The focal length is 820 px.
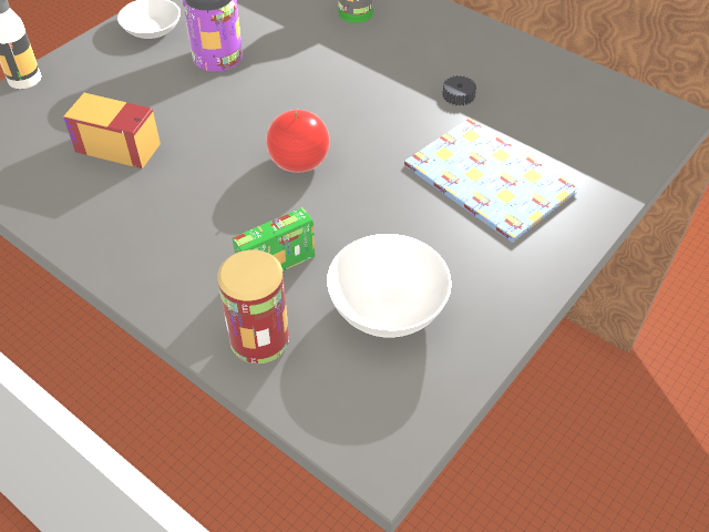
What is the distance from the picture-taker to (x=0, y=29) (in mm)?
1135

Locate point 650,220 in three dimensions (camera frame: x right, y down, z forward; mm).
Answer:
(544, -84, 1509)

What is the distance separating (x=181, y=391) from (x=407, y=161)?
2.788ft

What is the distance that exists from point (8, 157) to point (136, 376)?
0.73 m

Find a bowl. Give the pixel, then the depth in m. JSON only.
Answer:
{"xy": [149, 18], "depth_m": 1.319}

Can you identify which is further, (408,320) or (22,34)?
(22,34)

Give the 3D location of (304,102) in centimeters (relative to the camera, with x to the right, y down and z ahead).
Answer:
(-7.3, -23.7, 119.2)

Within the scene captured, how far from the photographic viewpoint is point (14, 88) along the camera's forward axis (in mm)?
1210

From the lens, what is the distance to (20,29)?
1.15 meters

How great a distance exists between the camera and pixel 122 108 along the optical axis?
108.4 cm

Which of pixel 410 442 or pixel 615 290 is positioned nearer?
pixel 410 442

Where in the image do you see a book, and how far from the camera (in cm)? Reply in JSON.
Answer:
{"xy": [491, 178], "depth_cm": 107.9}

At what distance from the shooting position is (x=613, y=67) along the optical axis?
1.36 m

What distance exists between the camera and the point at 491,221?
40.56 inches

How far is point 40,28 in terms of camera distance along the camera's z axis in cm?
254.1

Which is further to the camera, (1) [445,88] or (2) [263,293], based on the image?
(1) [445,88]

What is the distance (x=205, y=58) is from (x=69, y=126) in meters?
0.24

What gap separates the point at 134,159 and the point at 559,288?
0.57 metres

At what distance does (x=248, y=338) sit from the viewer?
0.86m

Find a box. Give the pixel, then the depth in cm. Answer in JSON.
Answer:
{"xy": [112, 130], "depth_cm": 106.2}
